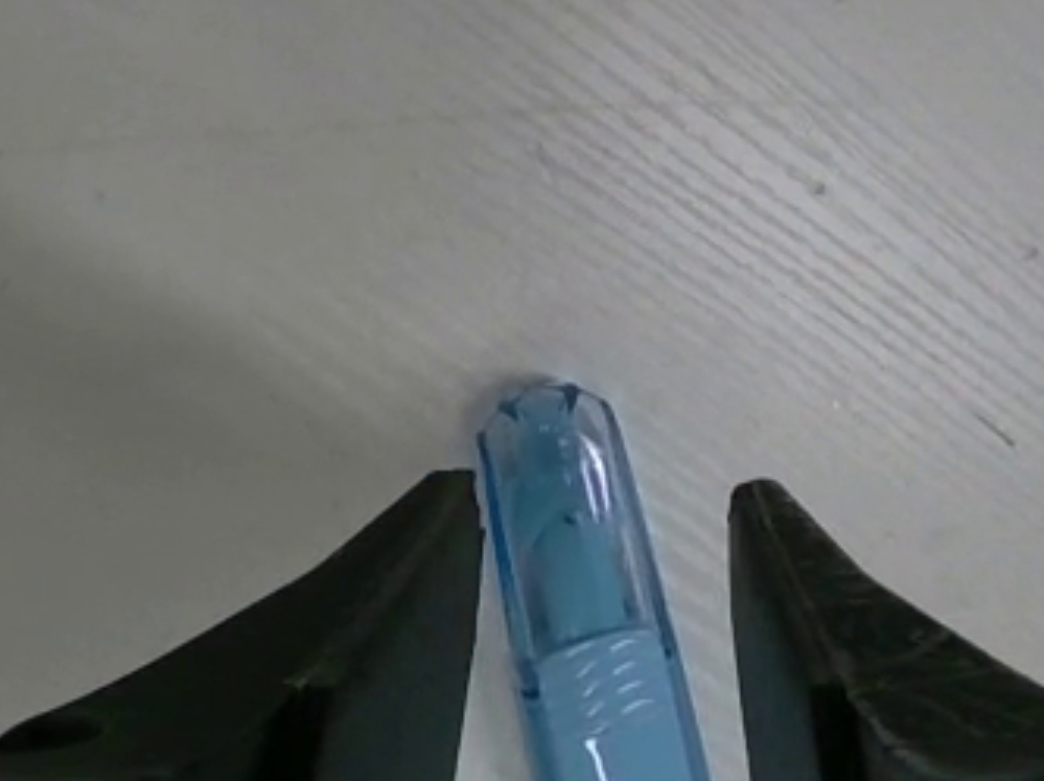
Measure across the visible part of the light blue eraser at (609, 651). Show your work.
Actual size ~ 2.4 cm
Opposite edges: (515, 672), (671, 638)
Size in pixels = sqrt((671 - 515)**2 + (672 - 638)**2) = 160 px
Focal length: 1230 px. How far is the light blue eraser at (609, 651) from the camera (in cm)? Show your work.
Depth = focal length * actual size / size in pixels = 1230 * 2.4 / 160 = 18.4 cm
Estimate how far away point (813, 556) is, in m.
0.112
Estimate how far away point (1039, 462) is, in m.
0.212
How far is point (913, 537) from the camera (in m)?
0.207
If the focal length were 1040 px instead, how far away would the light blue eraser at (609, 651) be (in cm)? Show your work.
Depth = focal length * actual size / size in pixels = 1040 * 2.4 / 160 = 15.6 cm
